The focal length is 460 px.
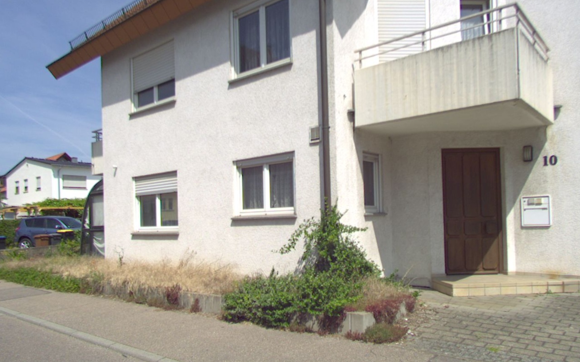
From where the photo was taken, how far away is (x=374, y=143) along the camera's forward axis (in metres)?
7.86

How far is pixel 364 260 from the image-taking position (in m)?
6.51

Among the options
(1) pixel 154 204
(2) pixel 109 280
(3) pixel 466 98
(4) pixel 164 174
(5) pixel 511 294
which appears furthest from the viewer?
(1) pixel 154 204

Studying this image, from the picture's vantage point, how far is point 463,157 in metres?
7.97

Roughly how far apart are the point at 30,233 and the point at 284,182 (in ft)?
55.7

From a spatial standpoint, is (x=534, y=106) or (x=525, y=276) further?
(x=525, y=276)

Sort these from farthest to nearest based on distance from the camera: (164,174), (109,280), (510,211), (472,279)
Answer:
(164,174)
(109,280)
(510,211)
(472,279)

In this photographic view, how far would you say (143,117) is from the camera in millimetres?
10093

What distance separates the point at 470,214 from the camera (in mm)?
7891

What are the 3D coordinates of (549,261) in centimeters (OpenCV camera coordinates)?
(419, 128, 750)

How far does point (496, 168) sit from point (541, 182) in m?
0.71

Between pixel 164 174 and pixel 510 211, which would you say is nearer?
pixel 510 211

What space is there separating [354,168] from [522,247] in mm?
3192

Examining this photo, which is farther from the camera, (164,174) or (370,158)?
(164,174)

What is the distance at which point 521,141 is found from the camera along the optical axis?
787cm

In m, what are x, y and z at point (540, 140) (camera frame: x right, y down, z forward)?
(4.09, -0.63, 7.70)

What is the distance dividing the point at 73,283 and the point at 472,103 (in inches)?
323

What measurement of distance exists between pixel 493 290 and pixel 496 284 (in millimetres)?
102

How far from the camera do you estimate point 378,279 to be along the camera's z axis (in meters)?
6.47

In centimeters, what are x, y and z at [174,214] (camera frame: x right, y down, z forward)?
(-257, 71, 994)

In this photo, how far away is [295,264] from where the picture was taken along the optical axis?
7.25 metres

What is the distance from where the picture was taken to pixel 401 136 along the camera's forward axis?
8188 millimetres

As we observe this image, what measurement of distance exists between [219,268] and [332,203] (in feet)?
8.91
